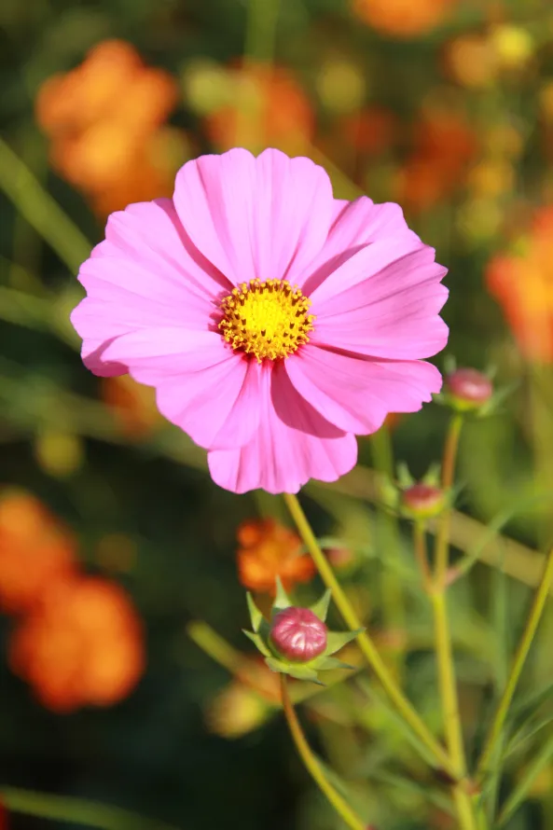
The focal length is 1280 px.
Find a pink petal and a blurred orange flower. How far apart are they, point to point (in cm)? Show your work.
Pink petal: at (144, 282), depth ~ 24.1 cm
Blurred orange flower: at (110, 126), depth ~ 44.6 cm
Offset in the image plane ~ 8.2 cm
Depth offset = 44.6 - 24.1 = 20.5 cm
Distance = sqrt(offset in the image plane**2 + depth offset**2) = sqrt(8.2**2 + 20.5**2) = 22.1 cm
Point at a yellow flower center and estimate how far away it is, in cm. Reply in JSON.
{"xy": [266, 319], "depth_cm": 24.9}
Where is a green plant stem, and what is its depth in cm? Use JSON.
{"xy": [365, 639], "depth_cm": 21.9}
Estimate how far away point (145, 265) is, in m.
0.244
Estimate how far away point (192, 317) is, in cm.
25.2
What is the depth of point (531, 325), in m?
0.386
